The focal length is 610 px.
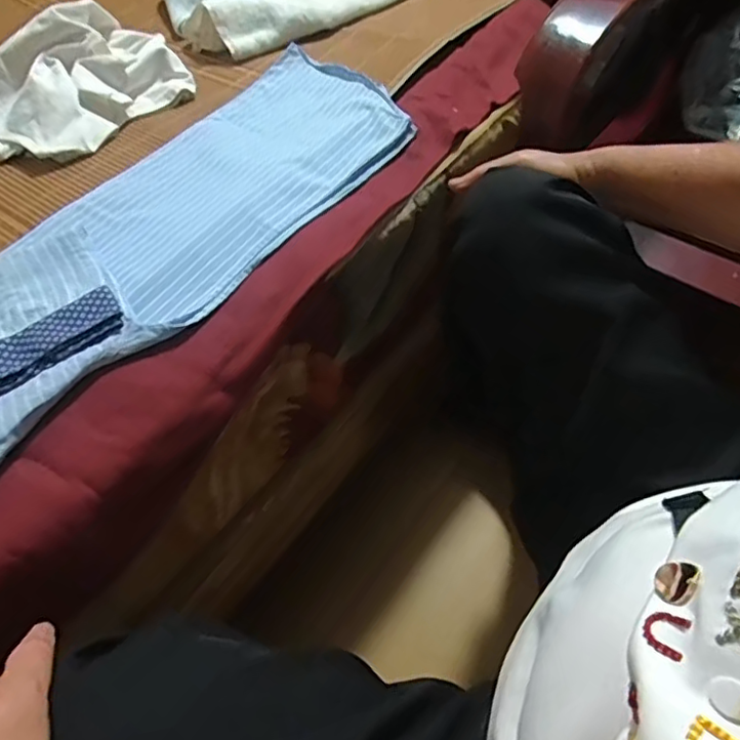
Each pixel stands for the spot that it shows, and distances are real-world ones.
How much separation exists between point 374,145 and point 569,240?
293mm

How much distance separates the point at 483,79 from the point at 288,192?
296 mm

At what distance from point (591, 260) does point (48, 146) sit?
61.7 cm

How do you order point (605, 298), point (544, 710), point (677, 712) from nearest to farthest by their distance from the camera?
point (677, 712)
point (544, 710)
point (605, 298)

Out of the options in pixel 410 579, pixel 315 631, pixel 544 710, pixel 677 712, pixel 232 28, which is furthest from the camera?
pixel 232 28

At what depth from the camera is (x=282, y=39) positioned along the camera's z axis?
32.63 inches

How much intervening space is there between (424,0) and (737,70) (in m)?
0.487

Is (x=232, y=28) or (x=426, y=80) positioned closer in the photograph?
(x=426, y=80)

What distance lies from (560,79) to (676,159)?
203 millimetres

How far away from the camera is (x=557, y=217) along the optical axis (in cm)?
43.7

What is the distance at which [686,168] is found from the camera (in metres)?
0.429

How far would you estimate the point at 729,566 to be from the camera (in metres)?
0.236

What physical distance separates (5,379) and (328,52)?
58.6 cm

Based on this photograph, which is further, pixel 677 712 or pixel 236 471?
pixel 236 471

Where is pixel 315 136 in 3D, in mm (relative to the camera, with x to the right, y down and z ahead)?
(-60, -261, 670)

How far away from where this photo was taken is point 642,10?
0.797 metres

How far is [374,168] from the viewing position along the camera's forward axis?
63.6 cm

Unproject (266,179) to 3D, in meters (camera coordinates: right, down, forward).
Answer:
(-0.107, -0.199, 0.632)

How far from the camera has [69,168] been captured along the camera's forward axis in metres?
0.709

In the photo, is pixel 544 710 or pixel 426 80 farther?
pixel 426 80

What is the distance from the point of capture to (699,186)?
1.394ft

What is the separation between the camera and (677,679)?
0.749ft

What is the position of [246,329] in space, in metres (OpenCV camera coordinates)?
(-0.107, -0.036, 0.536)
